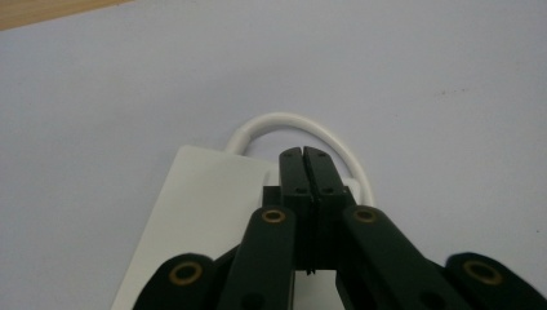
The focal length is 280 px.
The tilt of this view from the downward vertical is 28 degrees.
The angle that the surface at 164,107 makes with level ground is 0 degrees.
